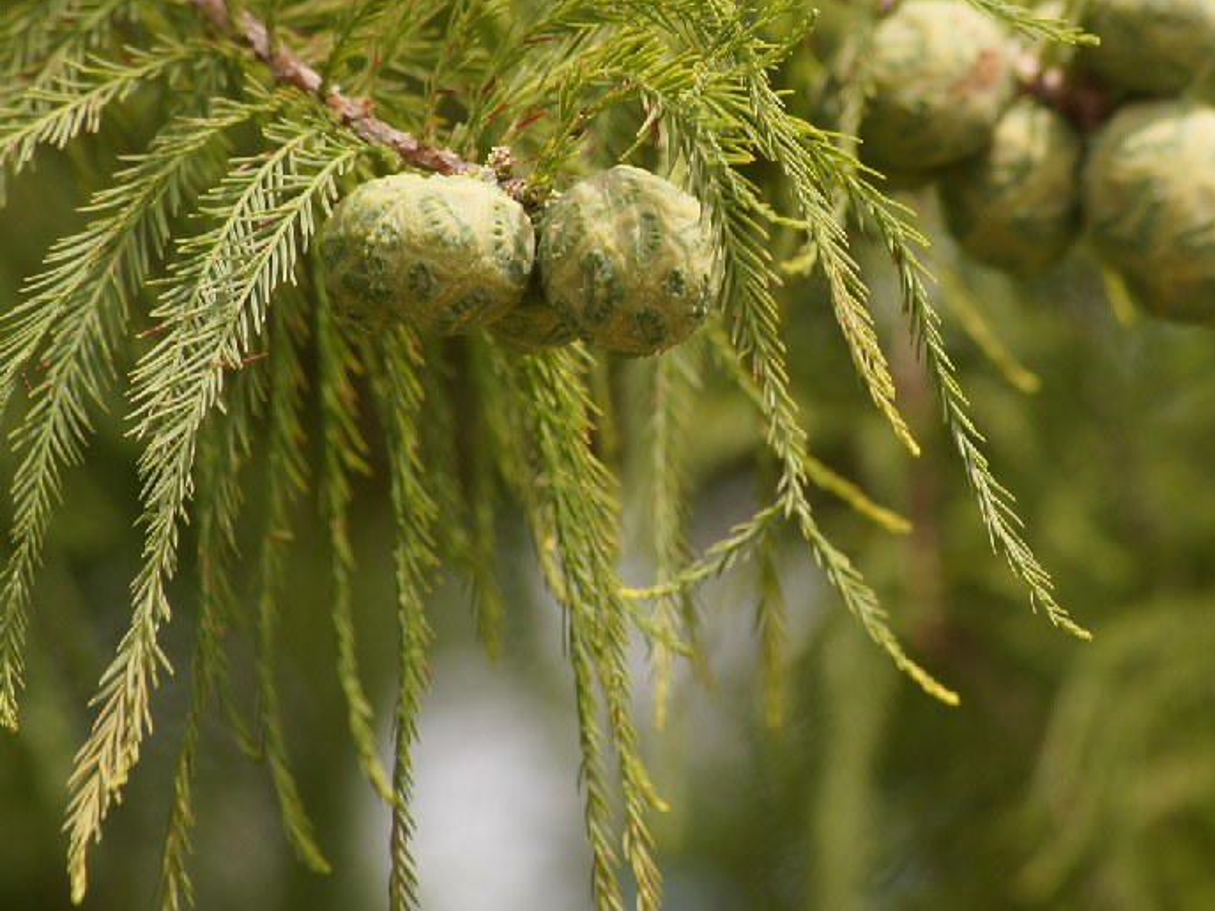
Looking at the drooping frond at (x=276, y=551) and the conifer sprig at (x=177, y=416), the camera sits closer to the conifer sprig.
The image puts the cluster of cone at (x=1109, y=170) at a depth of 34.0 cm.
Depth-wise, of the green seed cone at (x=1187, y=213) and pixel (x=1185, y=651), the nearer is the green seed cone at (x=1187, y=213).
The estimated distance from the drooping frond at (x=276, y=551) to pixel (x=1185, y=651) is 22.9 cm.
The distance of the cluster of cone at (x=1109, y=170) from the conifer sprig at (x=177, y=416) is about 14.0 cm.
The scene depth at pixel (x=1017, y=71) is 34.7 cm.
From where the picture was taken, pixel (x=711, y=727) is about 61.0 cm away.
